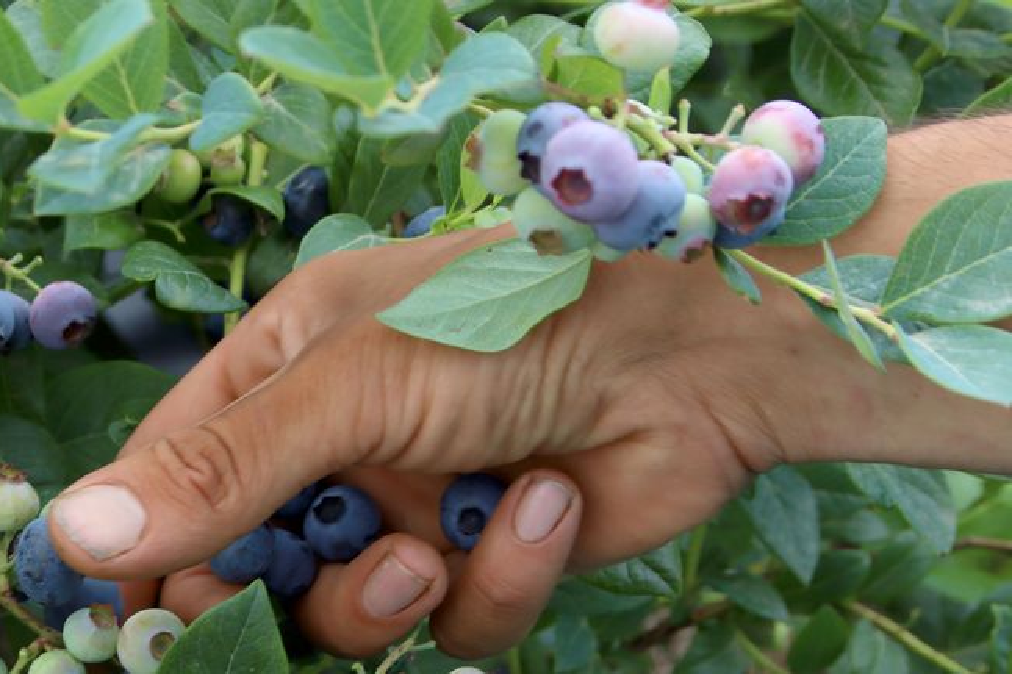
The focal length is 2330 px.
To fit around the cluster of blueberries seen at (635, 193), the fingers should spread 5cm.
The distance from the camera to the green leaf seen at (992, 250) is 40cm.
The real-world distance between the green leaf seen at (992, 250) and the cluster of blueberries seen at (635, 193) is approximately 7cm.
